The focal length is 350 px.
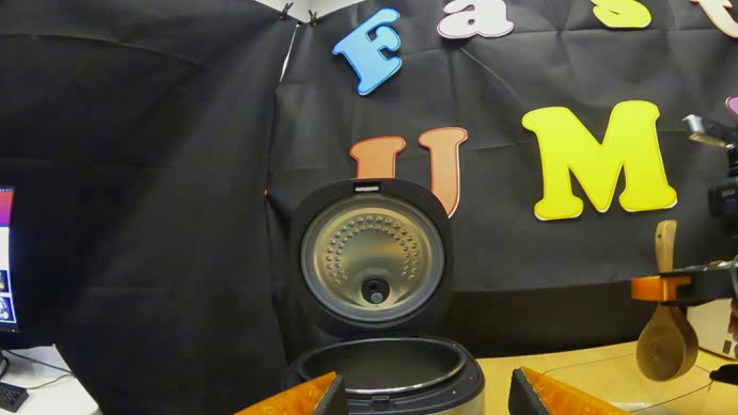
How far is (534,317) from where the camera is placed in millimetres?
625

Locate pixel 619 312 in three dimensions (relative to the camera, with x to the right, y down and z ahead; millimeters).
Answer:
(525, 249, 539)

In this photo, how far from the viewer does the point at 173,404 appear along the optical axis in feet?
2.052

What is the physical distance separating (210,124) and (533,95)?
2.871ft

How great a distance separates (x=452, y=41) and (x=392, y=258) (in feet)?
2.530

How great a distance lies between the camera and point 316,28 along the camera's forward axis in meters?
1.173

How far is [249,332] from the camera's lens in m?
0.858

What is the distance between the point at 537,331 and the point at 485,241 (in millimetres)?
259

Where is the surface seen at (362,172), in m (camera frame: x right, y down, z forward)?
(-0.019, -0.108, 0.912)

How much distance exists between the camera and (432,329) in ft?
1.499

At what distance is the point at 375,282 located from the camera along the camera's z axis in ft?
1.480

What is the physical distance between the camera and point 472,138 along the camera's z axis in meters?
0.771

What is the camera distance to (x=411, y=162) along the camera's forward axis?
845 mm

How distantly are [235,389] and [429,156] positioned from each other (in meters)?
0.891

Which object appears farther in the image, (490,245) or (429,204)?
(490,245)

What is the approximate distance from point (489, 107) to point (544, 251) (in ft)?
1.364

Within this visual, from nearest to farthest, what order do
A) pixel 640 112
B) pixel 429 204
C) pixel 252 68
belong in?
pixel 429 204
pixel 640 112
pixel 252 68

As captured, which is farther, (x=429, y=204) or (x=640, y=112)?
(x=640, y=112)

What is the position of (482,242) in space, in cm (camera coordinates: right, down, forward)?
(24.8, 8.7, 70.9)

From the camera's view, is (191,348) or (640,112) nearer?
(640,112)

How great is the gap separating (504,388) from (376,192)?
0.439 m

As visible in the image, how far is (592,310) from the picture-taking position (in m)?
0.568

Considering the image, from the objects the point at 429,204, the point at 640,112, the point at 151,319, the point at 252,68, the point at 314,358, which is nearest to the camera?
the point at 314,358
